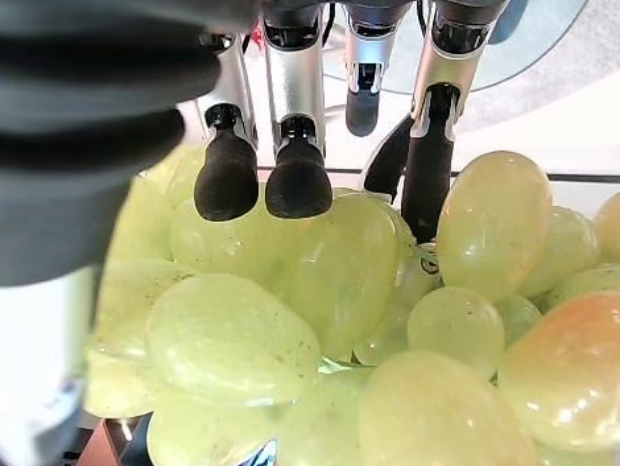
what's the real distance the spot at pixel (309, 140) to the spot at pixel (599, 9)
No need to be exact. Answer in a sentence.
Measured point to point, the spot at pixel (309, 140) and the spot at pixel (599, 9) are 109 cm apart.
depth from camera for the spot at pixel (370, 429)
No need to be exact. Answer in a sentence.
Judging by eye, the spot at pixel (370, 429) is 7 cm from the camera.
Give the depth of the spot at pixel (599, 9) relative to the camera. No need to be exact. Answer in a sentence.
In this image, the depth of the spot at pixel (599, 9) is roughly 88 cm.
